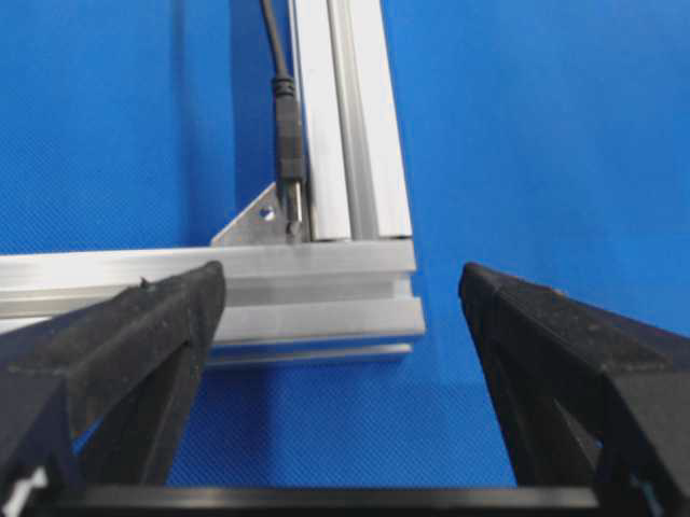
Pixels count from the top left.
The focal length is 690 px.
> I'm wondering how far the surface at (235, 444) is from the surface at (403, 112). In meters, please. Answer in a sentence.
Measured in 3D, the distance from the surface at (403, 112) to the surface at (235, 444) is 0.136 meters.
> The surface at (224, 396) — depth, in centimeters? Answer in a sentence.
Along the camera's viewing axis, the surface at (224, 396) is 21.0 centimeters out.
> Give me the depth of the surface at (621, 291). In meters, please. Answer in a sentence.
The z-distance from the camera to the surface at (621, 291) is 0.242 meters.
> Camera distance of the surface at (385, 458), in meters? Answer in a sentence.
The z-distance from the camera to the surface at (385, 458) is 0.209 meters.
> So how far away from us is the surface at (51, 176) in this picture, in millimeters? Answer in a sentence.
Measured from the camera, the surface at (51, 176) is 232 millimeters away.
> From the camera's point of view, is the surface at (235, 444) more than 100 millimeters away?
Yes
